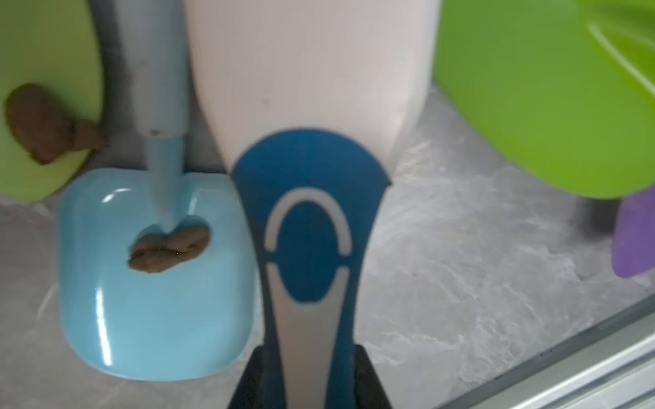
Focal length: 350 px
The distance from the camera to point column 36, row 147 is 10.9 centimeters.
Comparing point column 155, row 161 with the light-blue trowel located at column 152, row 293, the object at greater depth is the light-blue trowel located at column 152, row 293.
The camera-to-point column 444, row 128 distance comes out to 14.0 centimeters.
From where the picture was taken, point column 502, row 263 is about 17.1 centimeters away.
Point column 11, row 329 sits 14.7 centimeters from the camera.
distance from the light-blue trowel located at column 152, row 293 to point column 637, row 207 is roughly 20.2 centimeters
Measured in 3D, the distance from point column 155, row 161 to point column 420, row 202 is 10.6 centimeters.
